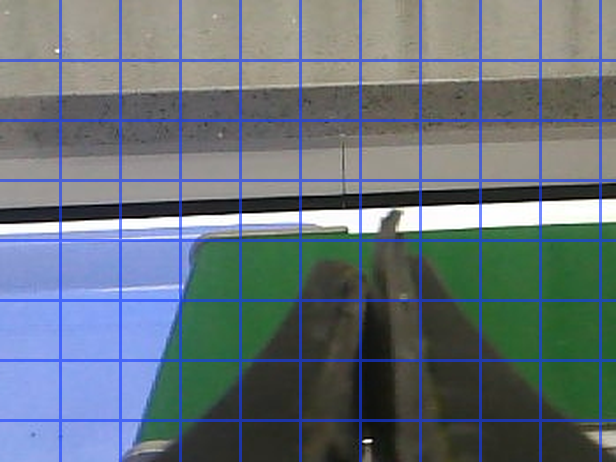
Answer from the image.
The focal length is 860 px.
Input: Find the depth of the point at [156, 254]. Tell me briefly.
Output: Somewhere near 53.6 cm.
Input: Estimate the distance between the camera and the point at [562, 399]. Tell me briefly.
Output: Close to 32.4 cm.
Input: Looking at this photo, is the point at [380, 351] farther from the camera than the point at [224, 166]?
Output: no
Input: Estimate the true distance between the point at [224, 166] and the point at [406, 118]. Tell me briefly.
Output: 13.4 cm or so.
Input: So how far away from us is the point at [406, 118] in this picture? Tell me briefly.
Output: About 59.6 cm from the camera.
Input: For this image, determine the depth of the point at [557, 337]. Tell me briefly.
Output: I'd say 35.7 cm.
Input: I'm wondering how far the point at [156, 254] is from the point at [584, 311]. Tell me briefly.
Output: Estimated: 26.7 cm.
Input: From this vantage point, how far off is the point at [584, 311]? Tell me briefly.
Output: 37.1 cm from the camera.
